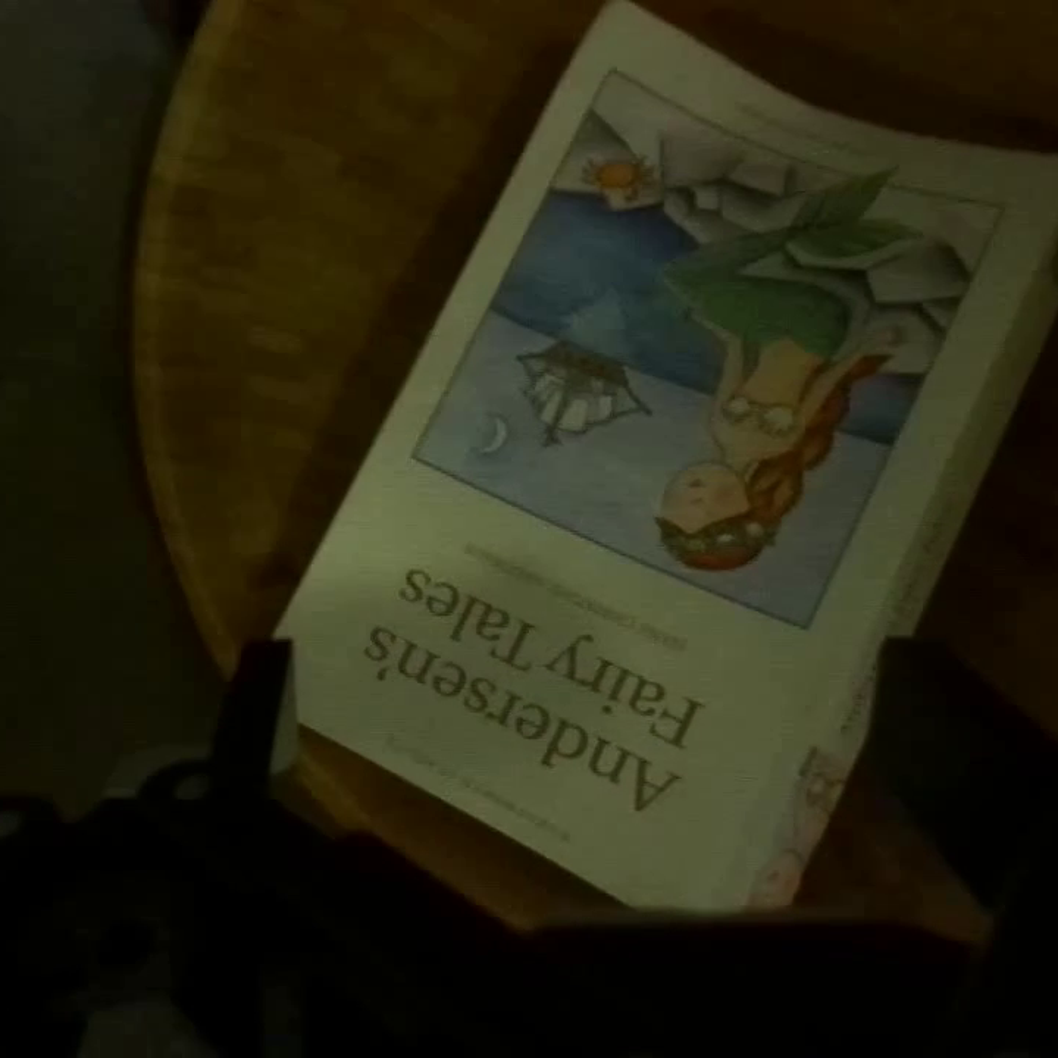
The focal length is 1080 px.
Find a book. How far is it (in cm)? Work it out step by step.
Position in the image: (639, 538)
Endpoints: (504, 832), (829, 111)
Span in pixels = sqrt((829 - 504)^2 + (832 - 111)^2) = 791 px
Actual span: about 18.9 cm
Distance from the camera = focal length * actual span / span in pixels = 1080 * 18.9 / 791 = 25.8 cm
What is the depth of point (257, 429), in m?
0.296
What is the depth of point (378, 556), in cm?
27.1
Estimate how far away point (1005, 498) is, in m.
0.271
